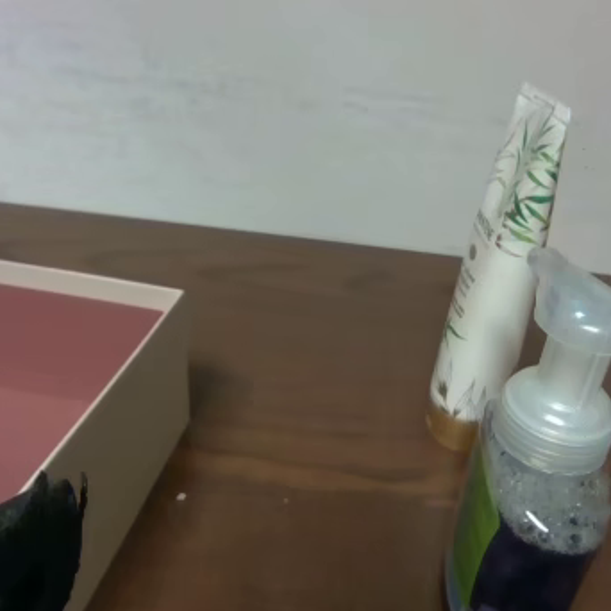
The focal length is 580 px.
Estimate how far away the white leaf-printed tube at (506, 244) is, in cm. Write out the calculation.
Real span ≈ 20.3 cm
Edge pixels: (453, 447), (546, 96)
Apparent span = sqrt((546 - 453)^2 + (447 - 96)^2) = 363 px
Distance from the camera = focal length * real span / apparent span = 580 * 20.3 / 363 = 32.4 cm
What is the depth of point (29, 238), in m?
0.542
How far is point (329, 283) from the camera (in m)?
0.532
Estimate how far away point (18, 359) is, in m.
0.344
